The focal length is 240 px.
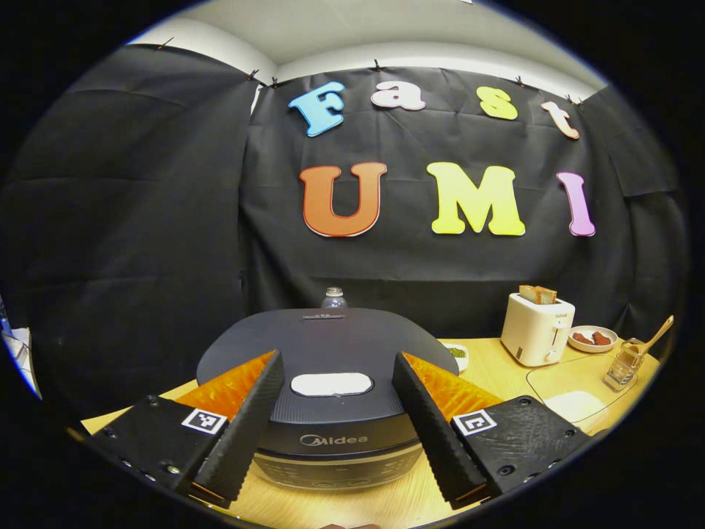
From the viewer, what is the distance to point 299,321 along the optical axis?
0.257 m

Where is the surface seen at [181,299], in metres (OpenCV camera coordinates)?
(-0.583, 0.134, 0.636)

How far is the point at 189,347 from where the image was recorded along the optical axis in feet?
2.088

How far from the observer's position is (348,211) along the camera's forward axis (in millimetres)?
809

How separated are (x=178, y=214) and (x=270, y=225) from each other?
363 millimetres

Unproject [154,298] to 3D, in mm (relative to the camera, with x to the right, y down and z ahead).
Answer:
(-645, 125, 552)

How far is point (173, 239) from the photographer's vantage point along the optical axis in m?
0.620

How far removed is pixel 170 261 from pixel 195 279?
0.396ft

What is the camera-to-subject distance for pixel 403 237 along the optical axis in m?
0.771

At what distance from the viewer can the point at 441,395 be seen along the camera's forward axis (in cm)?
9.2

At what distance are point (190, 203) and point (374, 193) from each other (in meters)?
0.674

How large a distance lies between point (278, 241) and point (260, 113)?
78.8 cm

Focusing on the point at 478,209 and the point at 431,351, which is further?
the point at 478,209

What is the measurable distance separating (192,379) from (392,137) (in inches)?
51.49

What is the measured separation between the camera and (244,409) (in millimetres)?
75

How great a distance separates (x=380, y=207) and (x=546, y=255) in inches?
26.11

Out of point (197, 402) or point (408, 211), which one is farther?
point (408, 211)

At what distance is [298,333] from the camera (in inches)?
8.83

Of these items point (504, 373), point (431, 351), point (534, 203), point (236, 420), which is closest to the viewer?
point (236, 420)

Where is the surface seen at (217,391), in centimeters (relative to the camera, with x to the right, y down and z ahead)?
(-6.8, 7.2, 8.6)

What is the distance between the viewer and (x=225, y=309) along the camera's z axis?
0.777m

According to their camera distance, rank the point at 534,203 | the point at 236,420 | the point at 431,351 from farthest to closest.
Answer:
the point at 534,203, the point at 431,351, the point at 236,420
